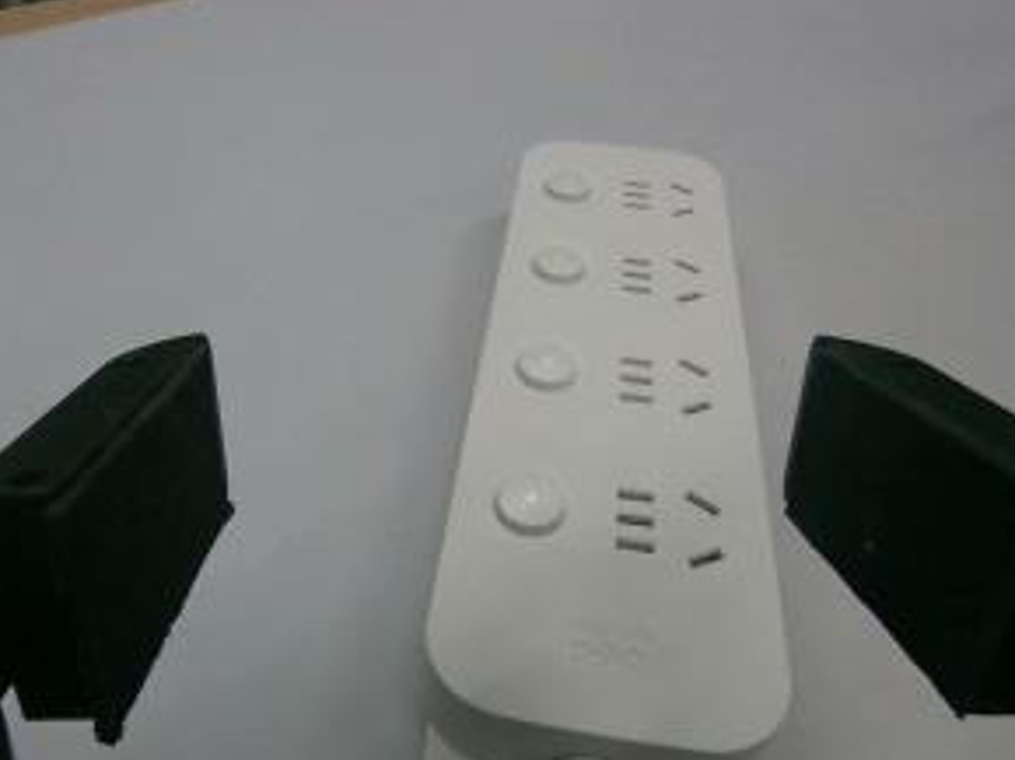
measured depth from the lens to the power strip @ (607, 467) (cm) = 16.9
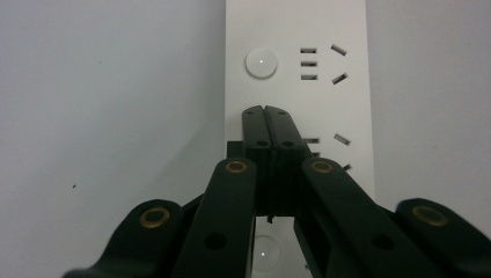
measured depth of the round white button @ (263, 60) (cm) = 11.7
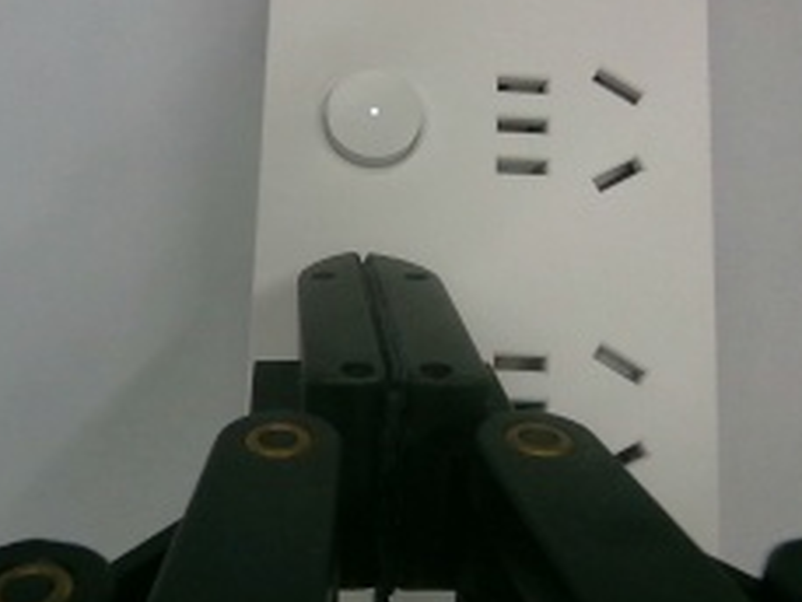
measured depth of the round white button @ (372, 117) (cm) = 11.4
